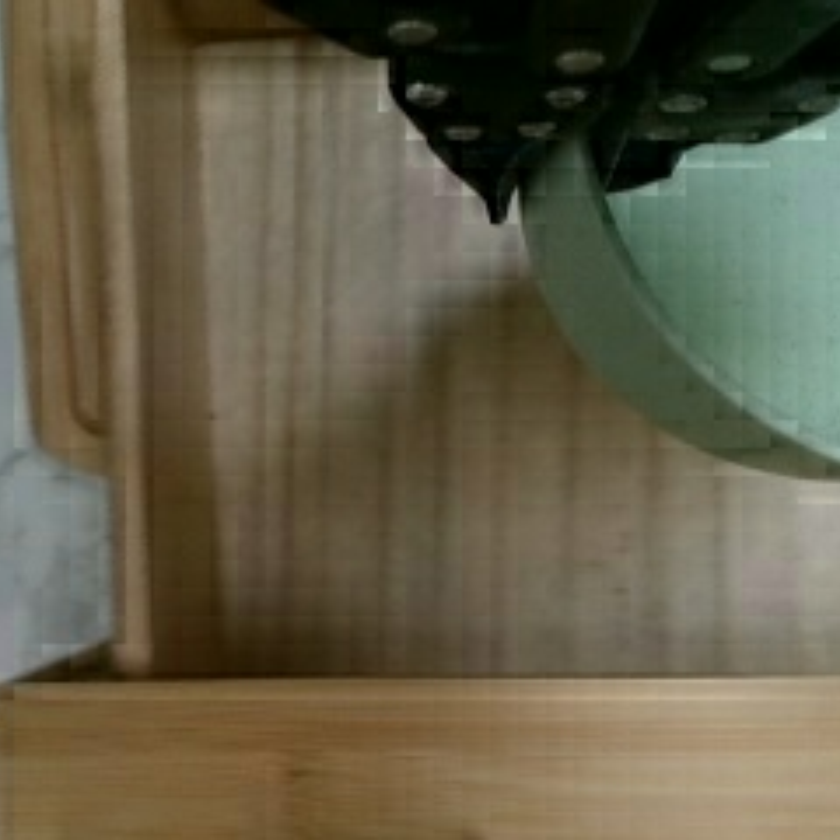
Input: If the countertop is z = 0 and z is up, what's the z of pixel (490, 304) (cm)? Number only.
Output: 3.4
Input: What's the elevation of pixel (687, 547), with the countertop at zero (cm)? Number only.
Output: 3.5
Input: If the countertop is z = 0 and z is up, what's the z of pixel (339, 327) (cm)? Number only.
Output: 3.4
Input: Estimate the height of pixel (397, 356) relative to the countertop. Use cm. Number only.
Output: 3.4
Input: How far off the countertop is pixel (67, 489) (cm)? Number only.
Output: 0.0
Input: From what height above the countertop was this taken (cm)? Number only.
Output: 37.2
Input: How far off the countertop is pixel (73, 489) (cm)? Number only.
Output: 0.0
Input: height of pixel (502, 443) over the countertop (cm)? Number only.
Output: 3.5
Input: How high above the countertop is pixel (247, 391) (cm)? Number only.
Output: 3.5
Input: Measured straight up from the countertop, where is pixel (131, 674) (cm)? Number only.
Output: 12.3
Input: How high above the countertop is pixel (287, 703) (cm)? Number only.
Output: 13.5
